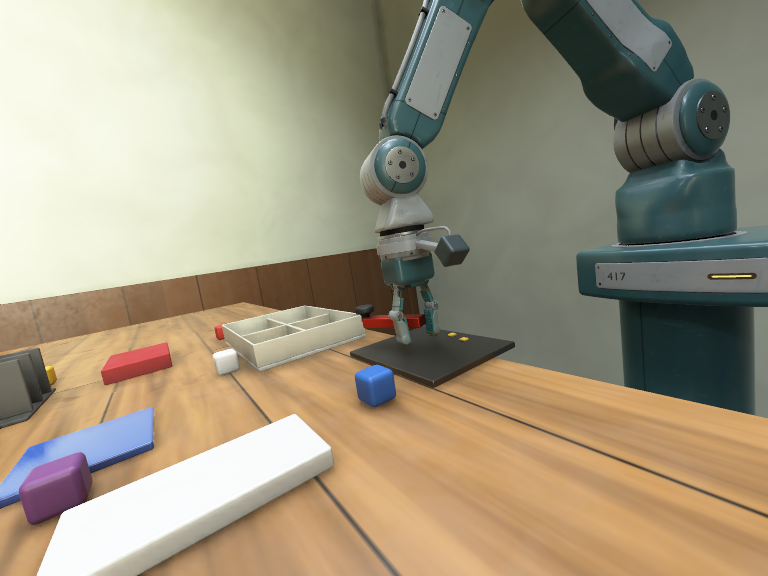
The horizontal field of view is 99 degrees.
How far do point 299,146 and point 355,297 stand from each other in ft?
3.069

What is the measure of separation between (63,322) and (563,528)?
5.818 feet

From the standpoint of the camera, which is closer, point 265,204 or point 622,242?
point 622,242

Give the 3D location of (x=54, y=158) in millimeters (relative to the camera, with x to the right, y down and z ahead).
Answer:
(-1294, -509, 1283)

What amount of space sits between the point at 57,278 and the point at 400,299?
1587 millimetres

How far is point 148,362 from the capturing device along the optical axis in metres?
0.532

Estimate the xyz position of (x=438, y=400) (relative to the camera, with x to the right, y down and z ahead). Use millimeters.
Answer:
(50, 103, 298)

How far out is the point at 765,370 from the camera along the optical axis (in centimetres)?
103.3

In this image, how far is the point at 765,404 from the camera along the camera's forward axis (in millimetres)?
1047

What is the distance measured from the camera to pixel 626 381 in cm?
60.7

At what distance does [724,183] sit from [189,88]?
1.935 metres

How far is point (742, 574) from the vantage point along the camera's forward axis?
0.413 feet

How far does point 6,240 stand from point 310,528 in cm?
173.8

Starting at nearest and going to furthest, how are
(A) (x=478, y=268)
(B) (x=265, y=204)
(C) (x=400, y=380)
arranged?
(C) (x=400, y=380), (B) (x=265, y=204), (A) (x=478, y=268)

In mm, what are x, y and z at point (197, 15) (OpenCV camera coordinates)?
(-887, -1297, 1554)

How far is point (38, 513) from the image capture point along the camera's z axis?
211mm

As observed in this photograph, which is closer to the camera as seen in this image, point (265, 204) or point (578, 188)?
point (578, 188)

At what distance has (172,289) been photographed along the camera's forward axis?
59.19 inches

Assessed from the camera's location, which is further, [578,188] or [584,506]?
[578,188]

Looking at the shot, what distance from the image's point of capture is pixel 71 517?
0.193 metres

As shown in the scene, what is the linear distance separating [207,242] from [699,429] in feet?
5.809

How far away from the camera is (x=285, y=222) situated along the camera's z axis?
1.809 m

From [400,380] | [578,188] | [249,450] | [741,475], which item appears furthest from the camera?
[578,188]
